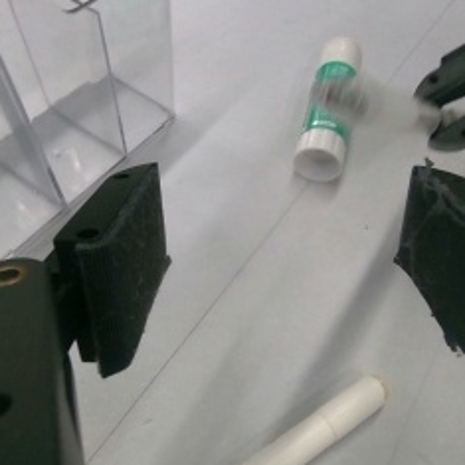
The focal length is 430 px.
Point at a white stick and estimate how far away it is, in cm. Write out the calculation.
Position in the image: (305, 440)
Edge pixels: (303, 422), (323, 449)
Apparent span = sqrt((323 - 303)^2 + (449 - 422)^2) = 34 px
True span: about 1.1 cm
Distance from the camera = focal length * true span / apparent span = 430 * 1.1 / 34 = 13.9 cm
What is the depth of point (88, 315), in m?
0.081
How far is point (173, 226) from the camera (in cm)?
20.6
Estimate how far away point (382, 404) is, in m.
0.173
